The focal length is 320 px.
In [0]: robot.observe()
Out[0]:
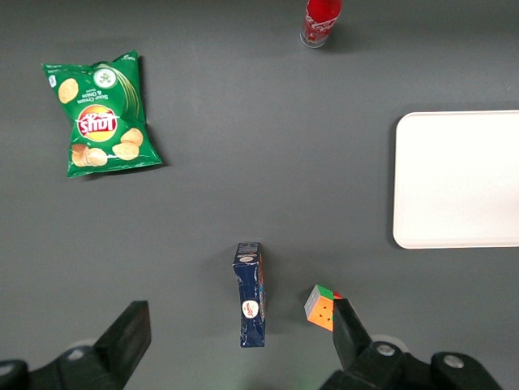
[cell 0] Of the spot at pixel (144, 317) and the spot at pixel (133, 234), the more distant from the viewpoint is the spot at pixel (133, 234).
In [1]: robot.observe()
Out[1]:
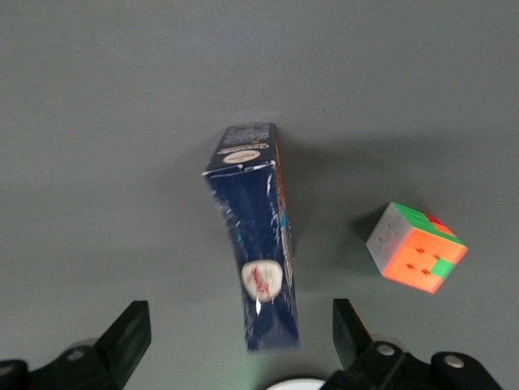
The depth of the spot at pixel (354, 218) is 272 millimetres.
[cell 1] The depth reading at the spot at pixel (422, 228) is 215 millimetres.
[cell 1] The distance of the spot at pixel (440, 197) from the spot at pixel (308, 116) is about 131 millimetres.
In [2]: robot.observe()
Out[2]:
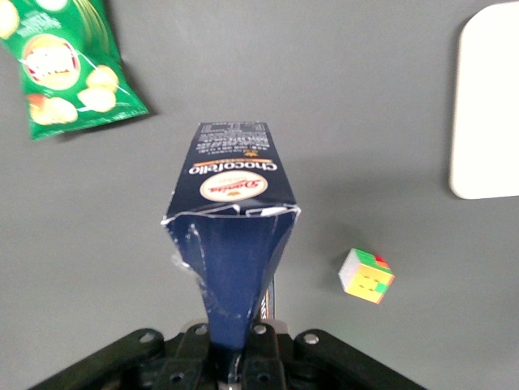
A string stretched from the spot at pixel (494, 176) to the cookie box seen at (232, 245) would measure 443 millimetres.
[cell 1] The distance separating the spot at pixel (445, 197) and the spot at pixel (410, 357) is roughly 197 millimetres.
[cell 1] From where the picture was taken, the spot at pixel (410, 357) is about 105 millimetres away.
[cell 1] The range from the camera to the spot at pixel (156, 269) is 300 millimetres.
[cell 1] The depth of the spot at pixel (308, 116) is 240 millimetres.
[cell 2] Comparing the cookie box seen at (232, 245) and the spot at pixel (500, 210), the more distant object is the spot at pixel (500, 210).
